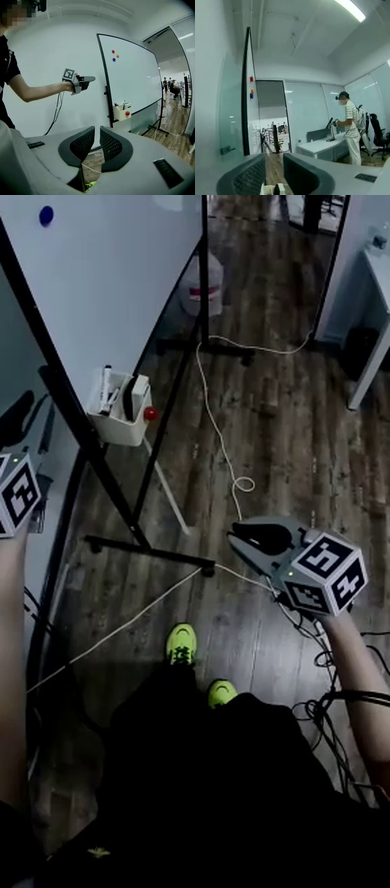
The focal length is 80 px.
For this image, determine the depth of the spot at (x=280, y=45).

231.3 cm

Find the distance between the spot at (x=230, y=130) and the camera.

73.3 cm

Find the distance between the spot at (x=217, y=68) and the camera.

72.9 cm

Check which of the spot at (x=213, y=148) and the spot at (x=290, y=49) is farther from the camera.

the spot at (x=290, y=49)

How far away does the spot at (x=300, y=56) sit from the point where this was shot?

256.1 cm

